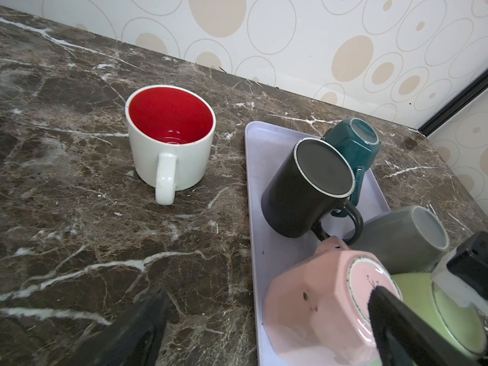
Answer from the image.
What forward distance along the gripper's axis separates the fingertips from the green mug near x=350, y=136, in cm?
19.6 centimetres along the approach axis.
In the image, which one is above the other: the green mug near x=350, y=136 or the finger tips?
The green mug near x=350, y=136 appears above the finger tips in the image.
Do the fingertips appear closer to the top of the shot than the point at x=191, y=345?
Yep.
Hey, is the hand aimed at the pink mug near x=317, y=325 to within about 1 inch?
Nope.
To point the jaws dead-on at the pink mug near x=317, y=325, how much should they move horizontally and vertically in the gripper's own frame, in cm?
The alignment correction needed for the pink mug near x=317, y=325 in the gripper frame is 3.6 centimetres to the right and 5.8 centimetres down.
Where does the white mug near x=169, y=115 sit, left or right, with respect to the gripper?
Pretty sure it's left.
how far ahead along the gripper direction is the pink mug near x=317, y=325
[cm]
2.4 centimetres.
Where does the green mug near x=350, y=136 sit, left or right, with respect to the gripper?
right
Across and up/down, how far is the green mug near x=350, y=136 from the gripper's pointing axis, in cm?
You'd move 10.9 centimetres to the right and 2.1 centimetres up.
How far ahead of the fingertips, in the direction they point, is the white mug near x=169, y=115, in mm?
It's 197 millimetres.
